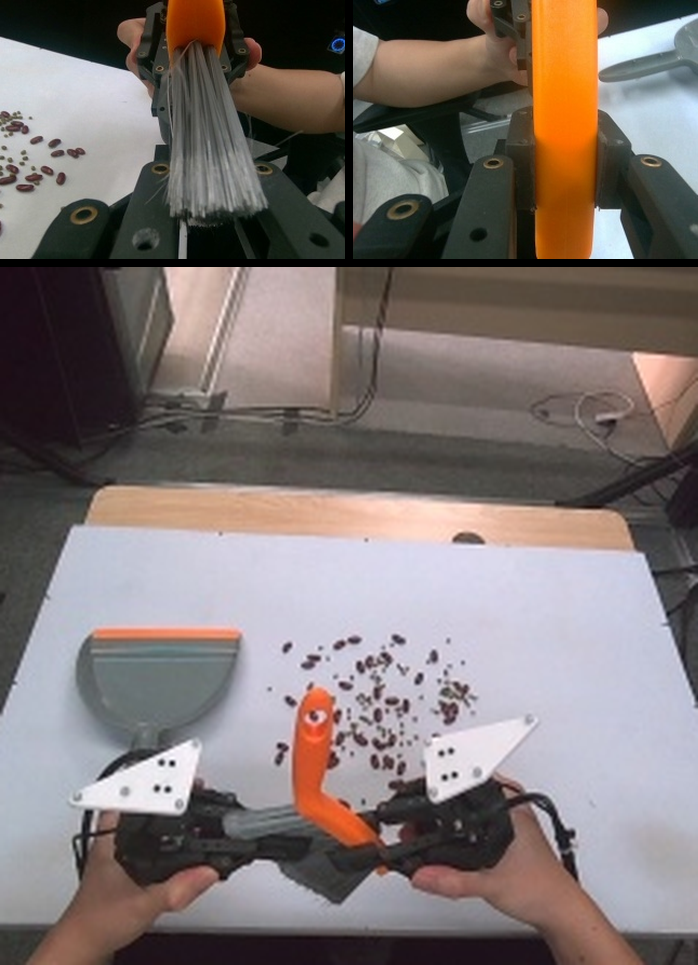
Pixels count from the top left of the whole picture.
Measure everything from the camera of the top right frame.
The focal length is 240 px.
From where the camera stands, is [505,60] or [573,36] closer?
[573,36]

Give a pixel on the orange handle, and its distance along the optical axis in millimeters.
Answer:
(563,108), 79 millimeters

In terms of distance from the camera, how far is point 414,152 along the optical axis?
125.8 centimetres

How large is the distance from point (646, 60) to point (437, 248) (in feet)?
1.017

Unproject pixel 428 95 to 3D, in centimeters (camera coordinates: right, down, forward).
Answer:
(-14.3, -5.1, 36.0)

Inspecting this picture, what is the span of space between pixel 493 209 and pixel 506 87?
4.883 feet

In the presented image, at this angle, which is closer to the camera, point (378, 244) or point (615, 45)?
point (378, 244)

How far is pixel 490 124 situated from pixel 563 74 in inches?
54.12

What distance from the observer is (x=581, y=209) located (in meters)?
0.085

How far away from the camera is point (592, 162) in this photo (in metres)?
0.083

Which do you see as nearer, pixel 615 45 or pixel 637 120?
pixel 637 120

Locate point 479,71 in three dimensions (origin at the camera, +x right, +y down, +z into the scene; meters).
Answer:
(-0.057, -0.073, 0.302)

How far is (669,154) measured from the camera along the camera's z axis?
0.741 feet

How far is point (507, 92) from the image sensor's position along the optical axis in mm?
1538

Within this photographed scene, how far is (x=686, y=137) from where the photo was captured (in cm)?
23.2

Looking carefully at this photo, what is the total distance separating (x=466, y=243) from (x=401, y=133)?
1312mm

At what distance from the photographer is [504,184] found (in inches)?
2.49

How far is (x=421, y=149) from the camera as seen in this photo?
132.5 centimetres
